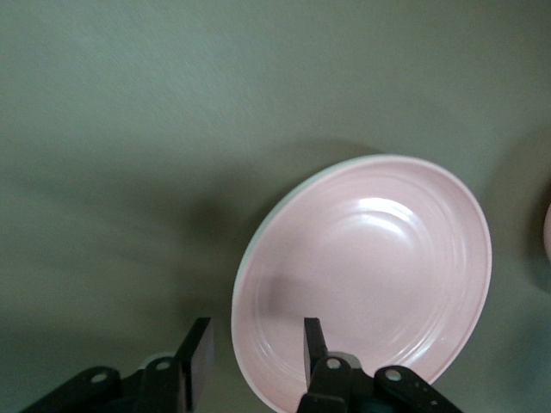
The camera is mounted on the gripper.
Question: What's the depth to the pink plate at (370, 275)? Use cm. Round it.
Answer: 24cm

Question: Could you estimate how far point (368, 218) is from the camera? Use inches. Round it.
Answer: 9in

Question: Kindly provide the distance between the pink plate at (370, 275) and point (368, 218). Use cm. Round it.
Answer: 5cm

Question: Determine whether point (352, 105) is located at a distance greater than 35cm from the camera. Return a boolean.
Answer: False

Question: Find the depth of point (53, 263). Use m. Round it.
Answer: 0.20m

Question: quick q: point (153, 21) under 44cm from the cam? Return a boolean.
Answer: True

